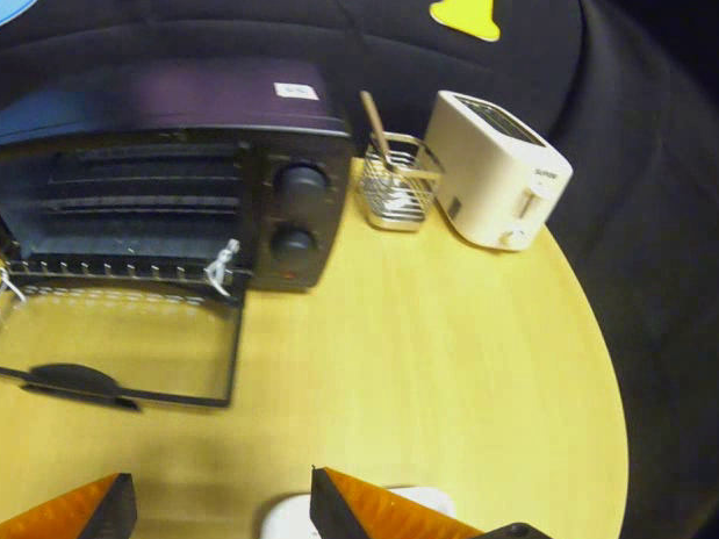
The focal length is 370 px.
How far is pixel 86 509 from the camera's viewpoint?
0.072 metres

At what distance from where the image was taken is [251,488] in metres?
0.223

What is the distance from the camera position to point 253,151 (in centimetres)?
23.2

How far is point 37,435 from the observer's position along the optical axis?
0.190 m

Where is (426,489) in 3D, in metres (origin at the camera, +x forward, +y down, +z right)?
(0.250, 0.193, 0.072)

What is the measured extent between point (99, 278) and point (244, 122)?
0.222 metres

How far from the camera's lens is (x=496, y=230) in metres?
0.470

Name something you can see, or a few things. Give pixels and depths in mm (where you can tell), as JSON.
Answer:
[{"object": "black toaster oven", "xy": [169, 177]}, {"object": "white toaster", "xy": [500, 170], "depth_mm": 403}, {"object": "wooden table", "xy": [435, 374], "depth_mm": 345}, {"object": "wire utensil holder", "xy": [396, 187]}]

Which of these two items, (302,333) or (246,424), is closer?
(246,424)

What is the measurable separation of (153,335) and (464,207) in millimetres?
409

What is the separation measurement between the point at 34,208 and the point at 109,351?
21.9 cm

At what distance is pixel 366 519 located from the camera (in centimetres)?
9.5

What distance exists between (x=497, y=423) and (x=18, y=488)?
17.22 inches

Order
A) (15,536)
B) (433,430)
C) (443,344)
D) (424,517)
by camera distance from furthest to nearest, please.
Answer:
1. (443,344)
2. (433,430)
3. (424,517)
4. (15,536)

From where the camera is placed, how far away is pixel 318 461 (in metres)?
0.254

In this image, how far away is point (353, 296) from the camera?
15.54 inches

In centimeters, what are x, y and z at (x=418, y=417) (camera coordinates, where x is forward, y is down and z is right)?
(30.7, 14.4, 6.1)

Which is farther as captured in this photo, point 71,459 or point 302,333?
point 302,333
